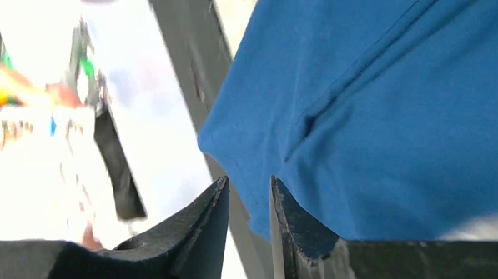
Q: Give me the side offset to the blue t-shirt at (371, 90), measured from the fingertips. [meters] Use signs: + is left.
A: -0.070
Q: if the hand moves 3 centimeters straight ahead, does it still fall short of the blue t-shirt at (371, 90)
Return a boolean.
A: true
